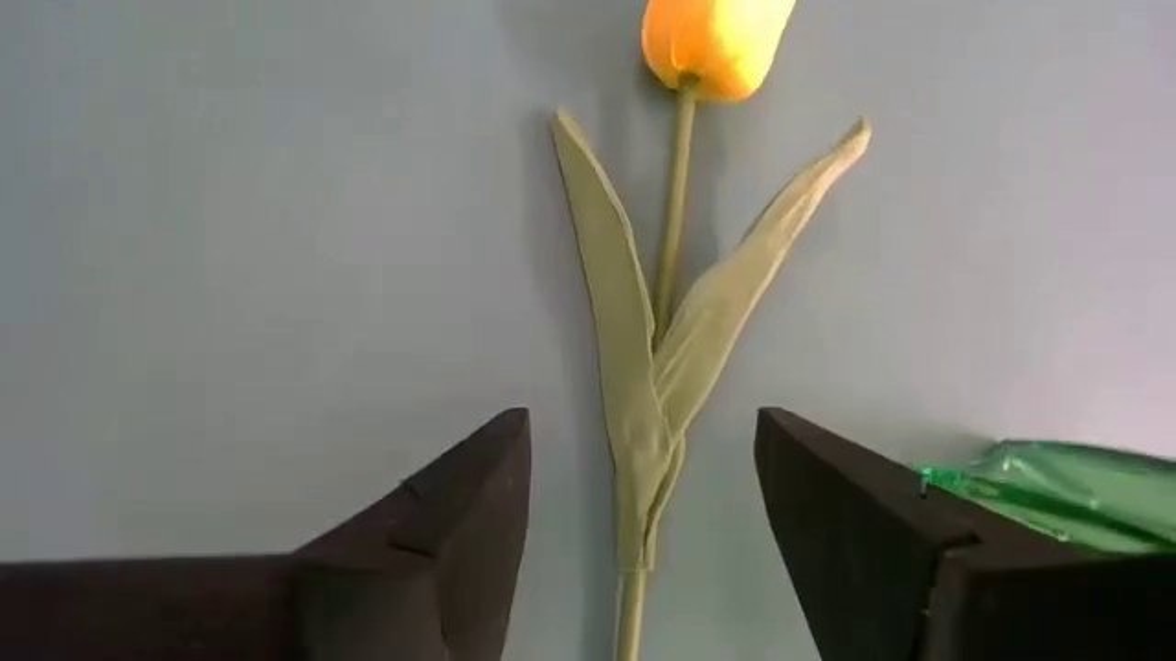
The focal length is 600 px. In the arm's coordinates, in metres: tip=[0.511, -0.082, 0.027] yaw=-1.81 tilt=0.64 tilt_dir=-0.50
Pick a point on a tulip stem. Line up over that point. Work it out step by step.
Tulip stem: pixel (688, 85)
Where the gripper would land: (621, 442)
Gap right in the picture ≈ 0.016 m
Gap up in the picture ≈ 0.089 m
Picture right, in the arm's axes = (cos(yaw), sin(yaw)) = (cos(-1.81), sin(-1.81)) = (-0.237, -0.972)
Picture up, in the arm's axes = (-sin(yaw), cos(yaw)) = (0.972, -0.237)
Move = gap right × picture right + gap up × picture up = 0.016 × (-0.237, -0.972) + 0.089 × (0.972, -0.237) = (0.083, -0.037) m
Goal = tip + move = (0.511, -0.082) + (0.083, -0.037) = (0.594, -0.119) m
Distance to move = √(0.083² + (-0.037)²) = 0.091 m
Already lined up (within 0.02 m)? 0.091 ≥ 0.02, so no
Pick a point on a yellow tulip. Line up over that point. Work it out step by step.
Yellow tulip: pixel (708, 37)
Where the gripper would land: (621, 442)
Gap right in the picture ≈ 0.017 m
Gap up in the picture ≈ 0.093 m
Picture right, in the arm's axes = (cos(yaw), sin(yaw)) = (cos(-1.81), sin(-1.81)) = (-0.237, -0.972)
Picture up, in the arm's axes = (-sin(yaw), cos(yaw)) = (0.972, -0.237)
Move = gap right × picture right + gap up × picture up = 0.017 × (-0.237, -0.972) + 0.093 × (0.972, -0.237) = (0.086, -0.039) m
Goal = tip + move = (0.511, -0.082) + (0.086, -0.039) = (0.597, -0.121) m
Distance to move = √(0.086² + (-0.039)²) = 0.094 m
Already lined up (within 0.02 m)? 0.094 ≥ 0.02, so no
